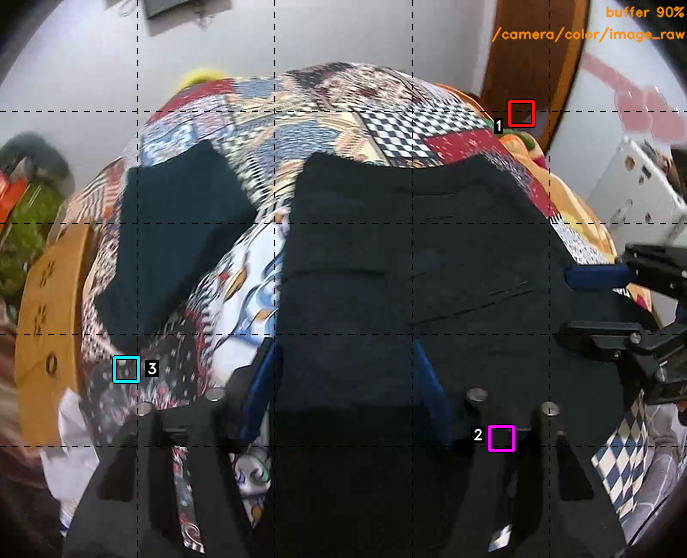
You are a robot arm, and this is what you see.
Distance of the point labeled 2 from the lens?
Roughly 0.053 meters.
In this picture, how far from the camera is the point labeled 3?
Roughly 0.204 meters.
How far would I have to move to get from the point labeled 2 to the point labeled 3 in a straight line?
Roughly 0.328 meters.
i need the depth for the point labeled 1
Roughly 1.397 meters.
